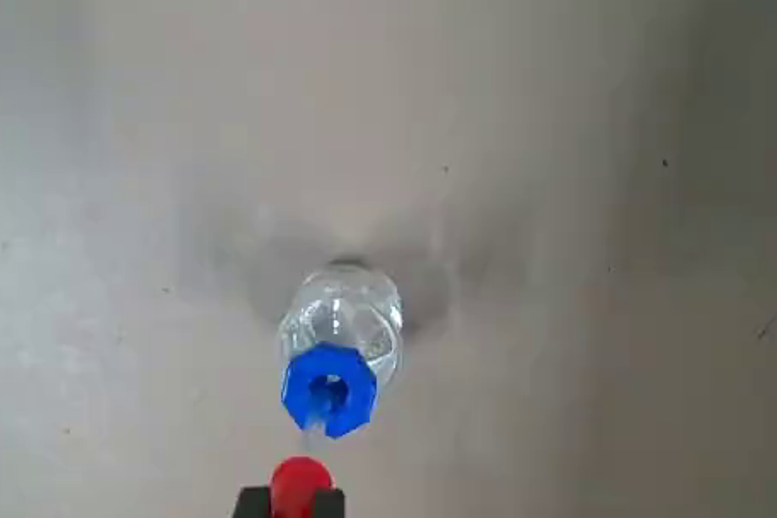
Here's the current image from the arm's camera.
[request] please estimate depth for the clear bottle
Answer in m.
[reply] ~0.259m
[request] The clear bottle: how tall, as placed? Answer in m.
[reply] ~0.104m
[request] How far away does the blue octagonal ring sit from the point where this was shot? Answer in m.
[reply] ~0.253m
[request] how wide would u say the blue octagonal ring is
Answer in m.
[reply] ~0.035m
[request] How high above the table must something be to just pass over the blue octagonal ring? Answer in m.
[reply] ~0.104m
